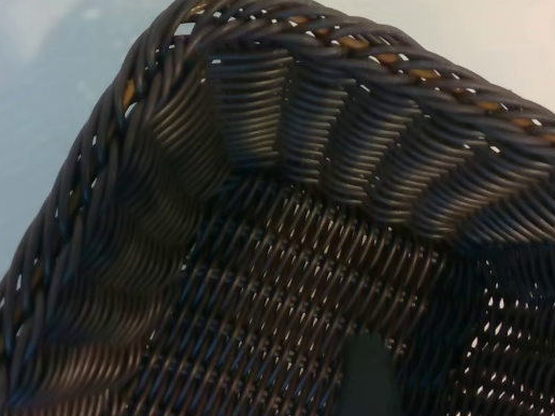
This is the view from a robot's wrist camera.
Work out how far point x=323, y=1 is from the camera's viewpoint. No need to be exact.
31 cm
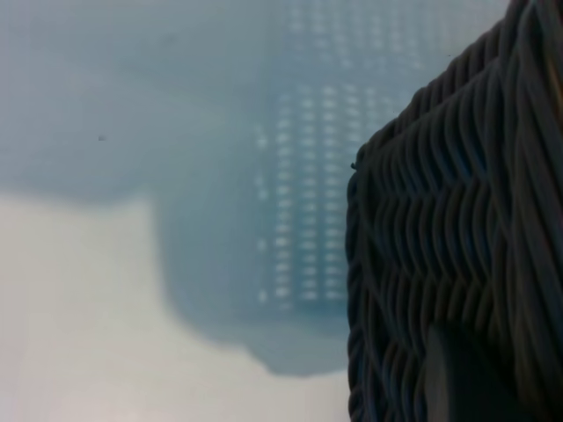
Work out how far point x=207, y=114 is from the camera's viewpoint. No need to be exact.
19 cm
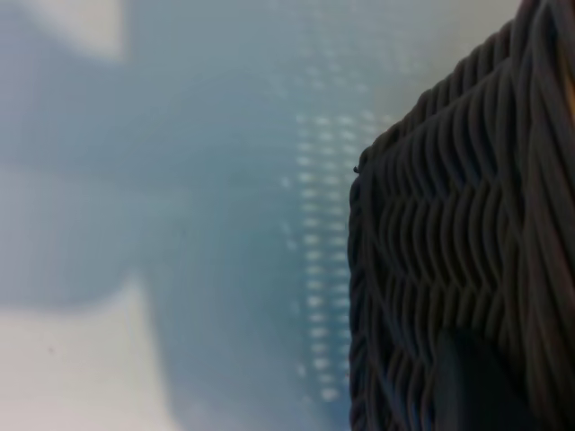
Work out how far point x=472, y=14 is from the camera's viewpoint. No need to be exact.
28 cm
